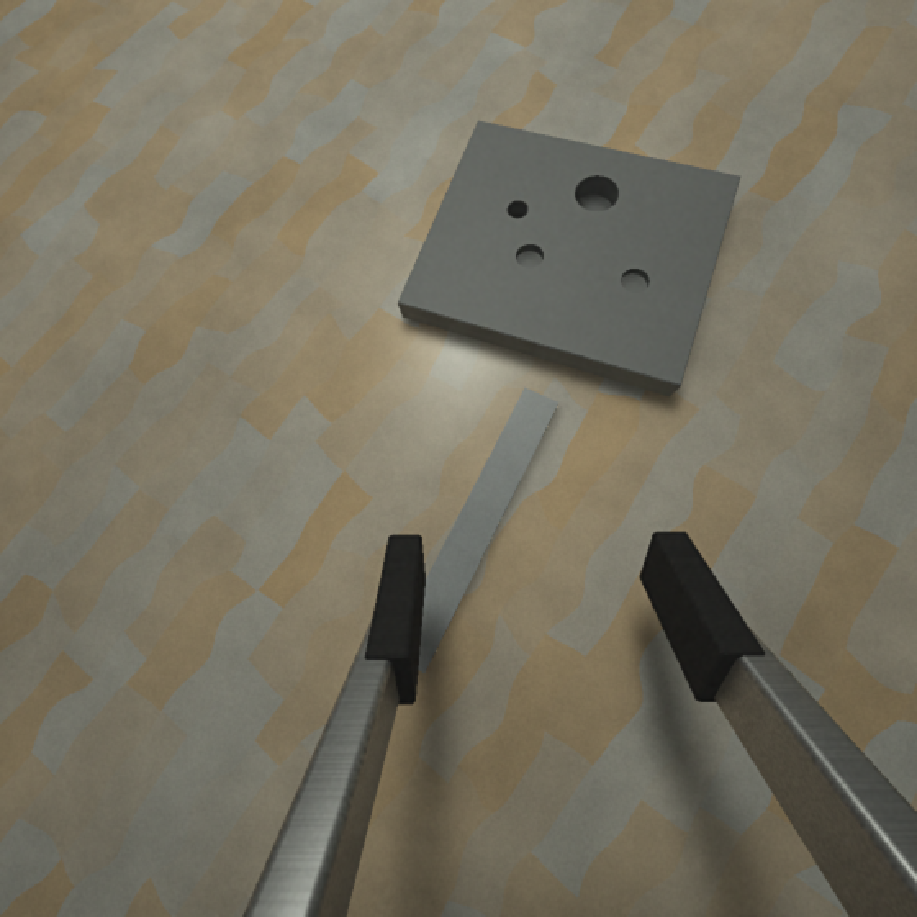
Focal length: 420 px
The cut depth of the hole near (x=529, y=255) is 4 mm.
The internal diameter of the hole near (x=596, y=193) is 19 mm.
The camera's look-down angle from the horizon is 76 degrees.
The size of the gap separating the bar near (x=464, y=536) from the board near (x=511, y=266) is 16 mm.
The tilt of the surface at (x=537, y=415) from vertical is 90 degrees.
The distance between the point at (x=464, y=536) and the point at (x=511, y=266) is 115 mm.
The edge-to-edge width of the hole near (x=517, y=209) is 9 mm.
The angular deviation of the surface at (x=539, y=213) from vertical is 90 degrees.
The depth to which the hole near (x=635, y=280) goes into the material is 3 mm.
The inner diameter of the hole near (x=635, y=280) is 12 mm.
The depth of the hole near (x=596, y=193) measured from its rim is 10 mm.
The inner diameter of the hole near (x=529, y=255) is 12 mm.
